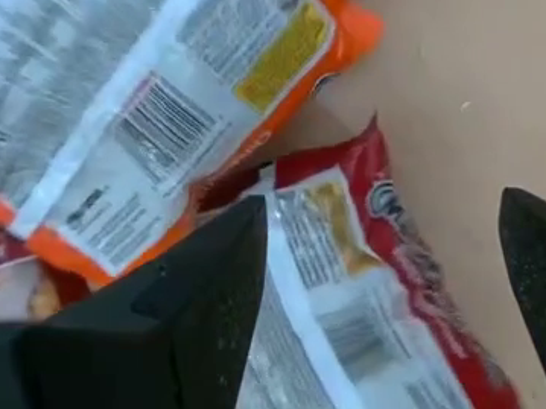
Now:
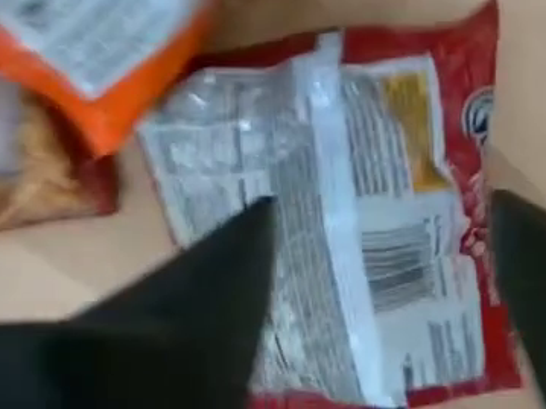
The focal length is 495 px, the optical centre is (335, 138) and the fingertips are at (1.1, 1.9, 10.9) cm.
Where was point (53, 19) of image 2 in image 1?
[87, 223]
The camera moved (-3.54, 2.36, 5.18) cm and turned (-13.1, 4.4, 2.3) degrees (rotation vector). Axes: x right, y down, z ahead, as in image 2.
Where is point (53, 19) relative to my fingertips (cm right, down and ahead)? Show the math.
Match in image 1: (87, 223)
Lens distortion: small
With the camera's turn undone = (87, 223) rotated by (13.1, -4.4, -2.3) degrees = (43, 121)
Shift in y = 121 - 19 = 102 px
Pixels from centre = 121 - 138 = -17 px
Depth = (focal length * move down - pixels from centre * move ahead) / shift = (495 * 2.36 - (-17) * 5.18) / 102 = (1168.2 - (-88.06)) / 102 = 1256.26 / 102 = 12.3 cm
Right of the camera = (x - centre x) * depth / focal length = (53 - 335) * 12.3 / 495 = -7.0 cm
Down from the camera = (y - centre y) * depth / focal length = (19 - 138) * 12.3 / 495 = -3.0 cm
Offset = (right, down, depth) - fingertips = (-7.0, -3.0, 12.3) - (1.1, 1.9, 10.9) = (-8.1, -4.9, 1.4) cm
If I closed now, would that point be between the fingertips? no
